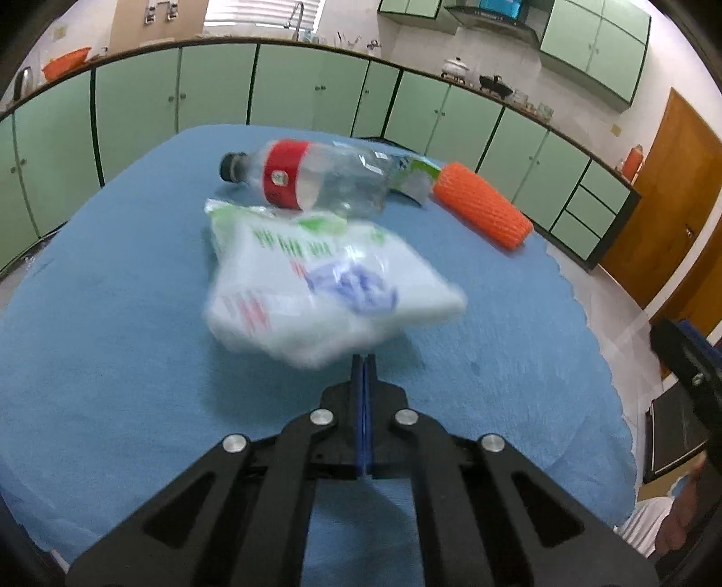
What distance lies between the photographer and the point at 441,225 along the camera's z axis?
0.878 ft

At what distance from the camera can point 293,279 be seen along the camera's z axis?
102 millimetres

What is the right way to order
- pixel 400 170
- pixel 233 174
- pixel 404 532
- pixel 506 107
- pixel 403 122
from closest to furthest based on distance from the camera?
pixel 404 532
pixel 233 174
pixel 400 170
pixel 506 107
pixel 403 122

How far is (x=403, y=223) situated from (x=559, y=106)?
2.576 m

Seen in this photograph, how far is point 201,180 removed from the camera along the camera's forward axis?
0.235 metres

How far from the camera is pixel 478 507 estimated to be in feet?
0.173

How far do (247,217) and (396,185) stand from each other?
20.7 cm

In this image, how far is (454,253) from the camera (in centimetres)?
23.6

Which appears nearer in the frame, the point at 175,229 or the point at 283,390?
the point at 283,390

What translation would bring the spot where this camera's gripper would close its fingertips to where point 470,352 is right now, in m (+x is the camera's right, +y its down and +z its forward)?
(0.068, 0.001, 0.033)

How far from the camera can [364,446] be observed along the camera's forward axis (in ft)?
0.245

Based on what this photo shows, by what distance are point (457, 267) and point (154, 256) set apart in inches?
9.36

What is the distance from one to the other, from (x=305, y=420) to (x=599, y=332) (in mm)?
1721

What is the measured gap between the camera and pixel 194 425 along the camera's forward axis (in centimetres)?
9.8

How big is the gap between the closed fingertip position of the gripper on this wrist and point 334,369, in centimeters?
1.6

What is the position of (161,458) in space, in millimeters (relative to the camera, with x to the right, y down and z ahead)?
(-88, 70, 81)

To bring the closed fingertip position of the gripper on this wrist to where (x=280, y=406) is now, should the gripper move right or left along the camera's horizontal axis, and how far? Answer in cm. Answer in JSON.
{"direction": "left", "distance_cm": 3.8}

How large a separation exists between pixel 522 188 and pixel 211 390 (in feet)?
7.191

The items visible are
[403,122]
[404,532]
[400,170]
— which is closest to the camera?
[404,532]

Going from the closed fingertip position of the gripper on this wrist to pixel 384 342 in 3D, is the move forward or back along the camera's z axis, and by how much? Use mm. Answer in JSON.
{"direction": "forward", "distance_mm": 24}

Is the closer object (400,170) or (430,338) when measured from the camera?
(430,338)

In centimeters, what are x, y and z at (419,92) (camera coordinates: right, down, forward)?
(46.0, -168.7, 180.5)

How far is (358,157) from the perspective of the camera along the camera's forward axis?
0.181 meters

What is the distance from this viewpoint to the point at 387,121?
83.76 inches

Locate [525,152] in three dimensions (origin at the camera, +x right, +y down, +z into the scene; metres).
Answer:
(1.161, -1.035, 1.554)

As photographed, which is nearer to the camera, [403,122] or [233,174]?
[233,174]

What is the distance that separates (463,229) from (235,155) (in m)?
0.239
